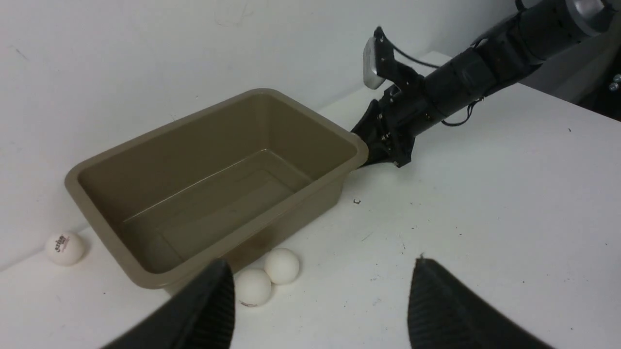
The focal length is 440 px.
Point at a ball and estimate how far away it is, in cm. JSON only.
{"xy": [281, 260], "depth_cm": 48.5}
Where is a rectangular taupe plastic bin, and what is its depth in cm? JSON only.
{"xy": [204, 190], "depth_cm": 61.9}
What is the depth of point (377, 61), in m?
0.507
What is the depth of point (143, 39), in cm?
50.0
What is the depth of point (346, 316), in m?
0.474
